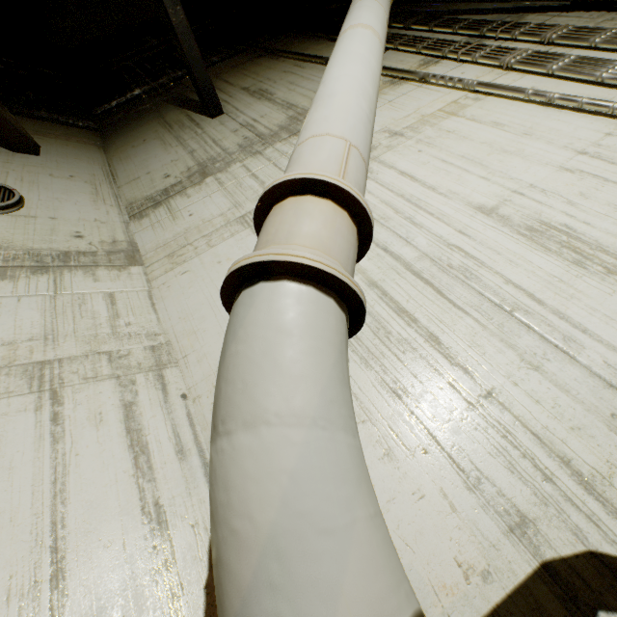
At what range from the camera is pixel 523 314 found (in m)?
2.21

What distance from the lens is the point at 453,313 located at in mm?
2338

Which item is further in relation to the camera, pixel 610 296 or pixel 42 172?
pixel 42 172

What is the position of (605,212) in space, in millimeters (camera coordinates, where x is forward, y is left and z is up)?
(2596, -2502, 807)

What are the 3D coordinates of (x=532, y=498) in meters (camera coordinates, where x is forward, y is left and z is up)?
(1.61, -1.17, -0.99)

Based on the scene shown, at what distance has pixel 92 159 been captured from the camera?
5527mm

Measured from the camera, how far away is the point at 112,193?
4.73 meters

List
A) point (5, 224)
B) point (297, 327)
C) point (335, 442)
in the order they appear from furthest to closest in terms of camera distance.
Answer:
point (5, 224), point (297, 327), point (335, 442)

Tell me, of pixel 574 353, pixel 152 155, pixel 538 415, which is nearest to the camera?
pixel 538 415

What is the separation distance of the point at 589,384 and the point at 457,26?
22.3 ft

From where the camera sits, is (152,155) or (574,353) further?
(152,155)

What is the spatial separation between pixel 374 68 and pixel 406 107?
7.67 feet

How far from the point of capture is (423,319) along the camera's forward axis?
2.36 meters

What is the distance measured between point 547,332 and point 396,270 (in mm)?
1157

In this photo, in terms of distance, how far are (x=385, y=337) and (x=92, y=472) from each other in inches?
81.2

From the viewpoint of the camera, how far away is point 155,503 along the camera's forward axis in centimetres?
179

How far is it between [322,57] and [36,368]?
7.15 meters

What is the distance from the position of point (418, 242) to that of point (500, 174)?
1270 mm

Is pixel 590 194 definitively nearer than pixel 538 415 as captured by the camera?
No

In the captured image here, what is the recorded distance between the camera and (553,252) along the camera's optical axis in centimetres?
247

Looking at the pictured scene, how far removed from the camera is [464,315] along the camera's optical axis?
2.31 m

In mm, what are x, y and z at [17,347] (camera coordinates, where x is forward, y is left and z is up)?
(2279, 2148, -288)

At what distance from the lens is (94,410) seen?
6.88 feet
